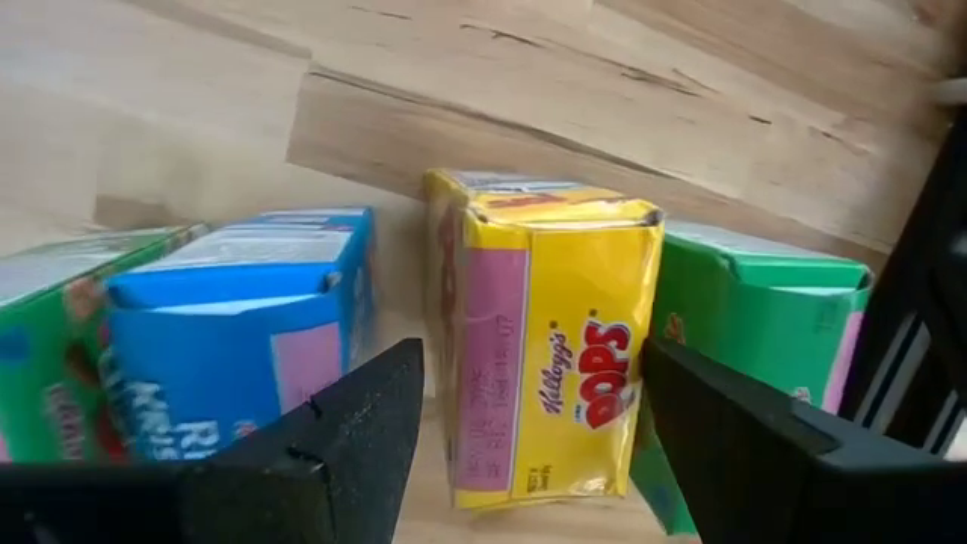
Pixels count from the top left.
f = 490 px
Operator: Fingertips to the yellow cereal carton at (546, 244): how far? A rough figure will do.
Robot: about 28 mm
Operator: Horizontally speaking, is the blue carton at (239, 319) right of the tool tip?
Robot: no
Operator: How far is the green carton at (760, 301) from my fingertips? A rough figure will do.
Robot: about 49 mm
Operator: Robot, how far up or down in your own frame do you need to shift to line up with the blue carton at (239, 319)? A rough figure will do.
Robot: up: 17 mm
